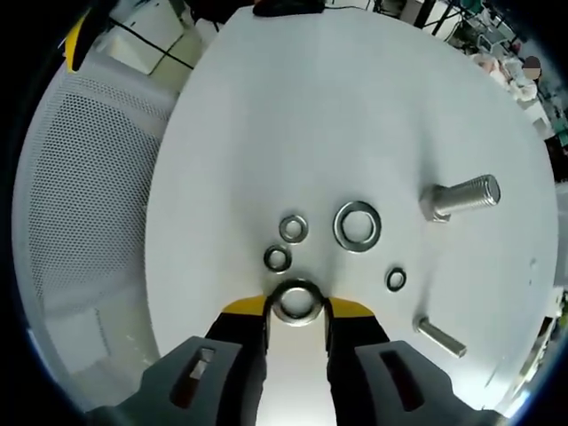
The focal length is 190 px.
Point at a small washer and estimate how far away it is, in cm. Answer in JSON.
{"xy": [293, 219], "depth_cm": 13.0}
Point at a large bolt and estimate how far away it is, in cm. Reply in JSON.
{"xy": [440, 201], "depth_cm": 10.4}
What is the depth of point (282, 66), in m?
0.145
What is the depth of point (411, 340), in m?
0.115
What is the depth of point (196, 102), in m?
0.147
